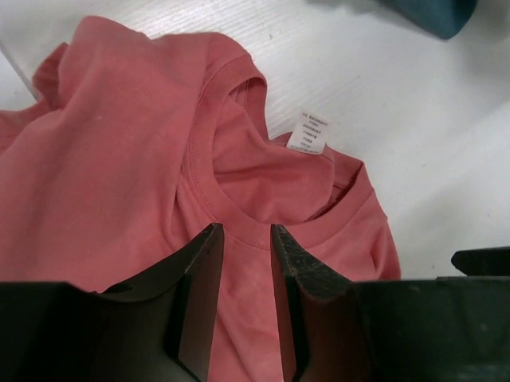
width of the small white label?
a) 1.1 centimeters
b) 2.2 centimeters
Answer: b
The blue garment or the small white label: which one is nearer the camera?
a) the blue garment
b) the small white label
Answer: b
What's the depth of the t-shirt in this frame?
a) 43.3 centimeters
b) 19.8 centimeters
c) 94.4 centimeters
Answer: b
